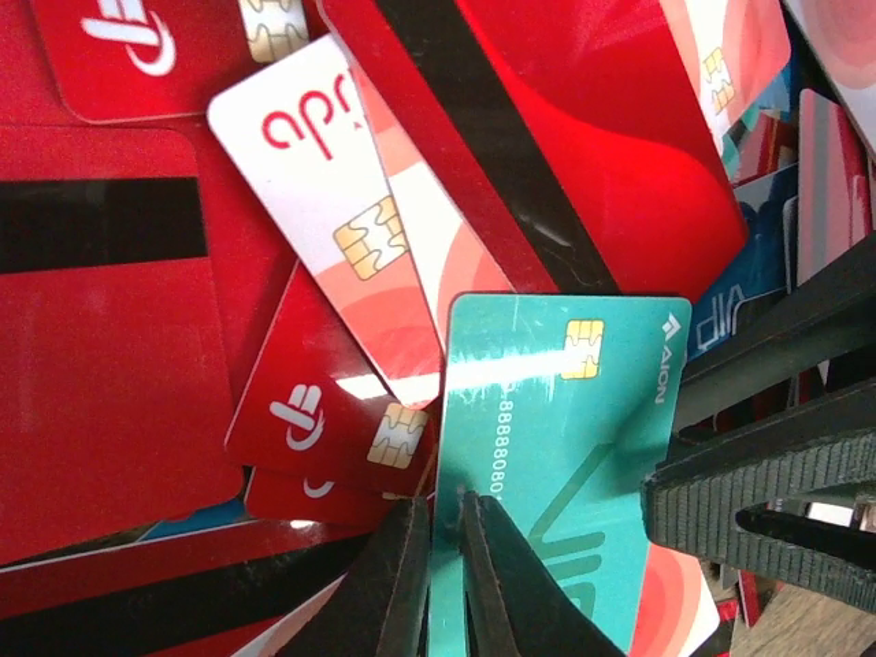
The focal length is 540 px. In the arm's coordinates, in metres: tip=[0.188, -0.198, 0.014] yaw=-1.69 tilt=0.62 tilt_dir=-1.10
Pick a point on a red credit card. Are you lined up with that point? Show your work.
Red credit card: pixel (129, 60)
Going straight down, the gripper lands at: (447, 528)
Error right in the picture ≈ -0.045 m
Error up in the picture ≈ 0.071 m
Picture right, in the arm's axes = (cos(yaw), sin(yaw)) = (cos(-1.69), sin(-1.69)) = (-0.119, -0.993)
Picture up, in the arm's axes = (-sin(yaw), cos(yaw)) = (0.993, -0.119)
Move = error right × picture right + error up × picture up = -0.045 × (-0.119, -0.993) + 0.071 × (0.993, -0.119) = (0.076, 0.036) m
Goal = tip + move = (0.188, -0.198) + (0.076, 0.036) = (0.264, -0.162) m
Distance to move = √(0.076² + 0.036²) = 0.084 m
Lined up (within 0.02 m)? 0.084 ≥ 0.02, so no
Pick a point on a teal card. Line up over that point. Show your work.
Teal card: pixel (561, 386)
Going straight down, the gripper lands at: (447, 528)
Error right in the picture ≈ 0.021 m
Error up in the picture ≈ 0.024 m
Picture right, in the arm's axes = (cos(yaw), sin(yaw)) = (cos(-1.69), sin(-1.69)) = (-0.119, -0.993)
Picture up, in the arm's axes = (-sin(yaw), cos(yaw)) = (0.993, -0.119)
Move = error right × picture right + error up × picture up = 0.021 × (-0.119, -0.993) + 0.024 × (0.993, -0.119) = (0.021, -0.024) m
Goal = tip + move = (0.188, -0.198) + (0.021, -0.024) = (0.209, -0.222) m
Distance to move = √(0.021² + (-0.024)²) = 0.032 m
Already lined up (within 0.02 m)? 0.032 ≥ 0.02, so no
